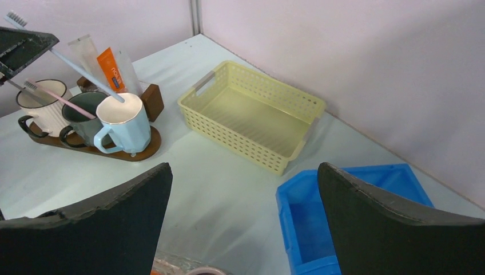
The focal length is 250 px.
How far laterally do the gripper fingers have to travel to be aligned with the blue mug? The side-to-side move that centers the gripper on the blue mug is 8.9 inches to the left.
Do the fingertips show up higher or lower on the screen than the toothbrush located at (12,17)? In the image, the fingertips appear lower than the toothbrush located at (12,17).
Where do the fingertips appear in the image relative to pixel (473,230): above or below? The fingertips appear above pixel (473,230) in the image.
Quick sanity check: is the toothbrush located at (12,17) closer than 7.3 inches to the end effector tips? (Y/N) N
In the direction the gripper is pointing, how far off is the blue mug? Depth-wise, along the approach, the blue mug lies in front of the fingers by 9.4 inches.
